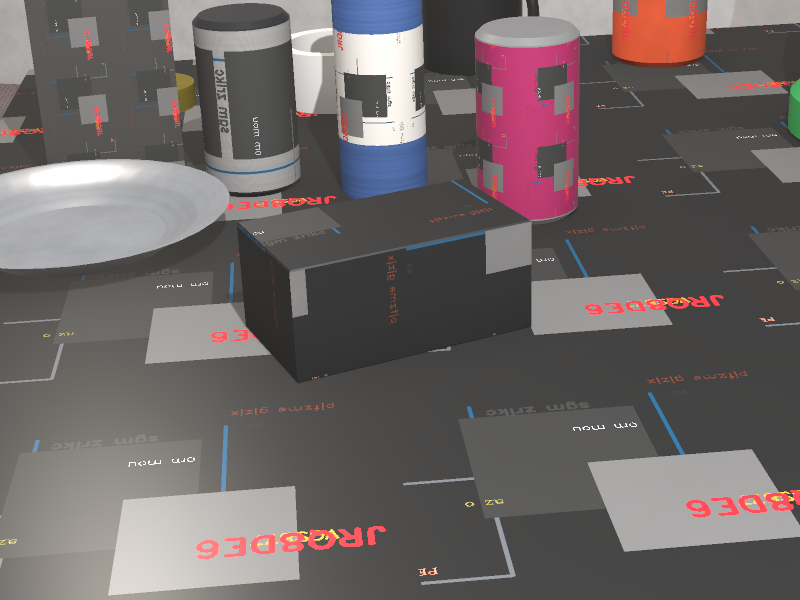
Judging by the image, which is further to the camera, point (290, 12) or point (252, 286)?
point (290, 12)

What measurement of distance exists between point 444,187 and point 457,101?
39.3cm

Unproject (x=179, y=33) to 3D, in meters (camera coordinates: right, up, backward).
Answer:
(-0.654, 0.790, -4.271)

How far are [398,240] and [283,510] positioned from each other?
0.576 ft

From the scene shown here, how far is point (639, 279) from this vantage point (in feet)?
2.760

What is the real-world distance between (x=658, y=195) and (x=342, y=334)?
32.1 cm

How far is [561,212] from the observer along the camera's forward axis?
36.51 inches

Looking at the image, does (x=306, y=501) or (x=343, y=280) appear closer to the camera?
(x=306, y=501)

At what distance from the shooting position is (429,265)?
2.442 feet

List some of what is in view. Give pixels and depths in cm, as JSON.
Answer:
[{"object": "can", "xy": [247, 97], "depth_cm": 96.4}, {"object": "plate", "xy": [100, 214], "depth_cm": 96.5}]

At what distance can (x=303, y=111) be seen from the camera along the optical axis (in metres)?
1.180

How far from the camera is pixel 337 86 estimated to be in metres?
0.966

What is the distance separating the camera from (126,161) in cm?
100.9

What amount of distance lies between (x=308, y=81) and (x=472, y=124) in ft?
0.462

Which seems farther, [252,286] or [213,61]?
[213,61]

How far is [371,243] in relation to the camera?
0.740m

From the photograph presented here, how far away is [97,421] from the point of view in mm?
707

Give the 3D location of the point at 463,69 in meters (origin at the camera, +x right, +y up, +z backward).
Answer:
(0.056, 0.202, -1.263)
